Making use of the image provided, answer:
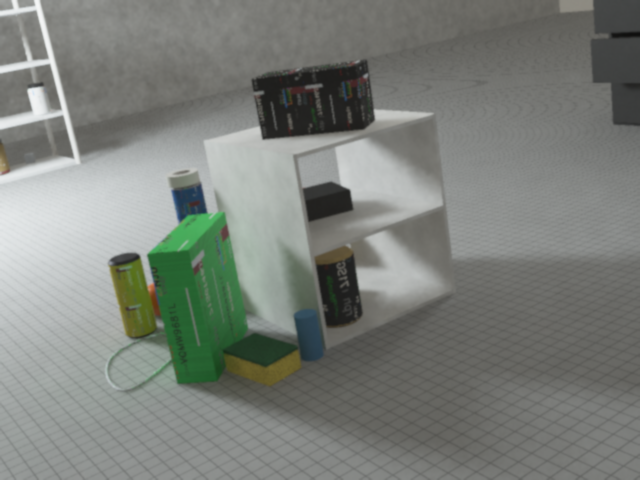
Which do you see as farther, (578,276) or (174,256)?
(578,276)

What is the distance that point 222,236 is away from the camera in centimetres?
120.7

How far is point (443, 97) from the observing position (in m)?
3.166

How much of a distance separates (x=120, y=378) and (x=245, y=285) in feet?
0.857

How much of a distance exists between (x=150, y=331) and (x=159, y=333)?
0.64 inches

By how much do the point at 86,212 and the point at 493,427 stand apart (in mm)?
1611

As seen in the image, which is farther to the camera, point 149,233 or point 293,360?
point 149,233

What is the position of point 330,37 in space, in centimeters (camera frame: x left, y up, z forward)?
(-6.4, 123.4, 492.9)

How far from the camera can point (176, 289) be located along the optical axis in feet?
3.576

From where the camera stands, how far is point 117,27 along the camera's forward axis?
4.164m

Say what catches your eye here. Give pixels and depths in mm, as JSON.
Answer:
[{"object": "sponge", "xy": [262, 359], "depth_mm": 1089}]

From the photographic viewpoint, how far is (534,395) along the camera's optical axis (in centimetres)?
96.0

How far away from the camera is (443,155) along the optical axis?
2.221m

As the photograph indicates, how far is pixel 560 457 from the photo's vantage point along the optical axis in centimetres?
83.6

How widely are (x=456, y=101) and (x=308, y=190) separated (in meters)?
1.838

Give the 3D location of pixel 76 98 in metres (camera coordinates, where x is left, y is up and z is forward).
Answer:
(1.235, 0.718, 4.102)

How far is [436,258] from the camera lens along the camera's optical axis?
130.1 cm

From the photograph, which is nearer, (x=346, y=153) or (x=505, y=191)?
(x=346, y=153)
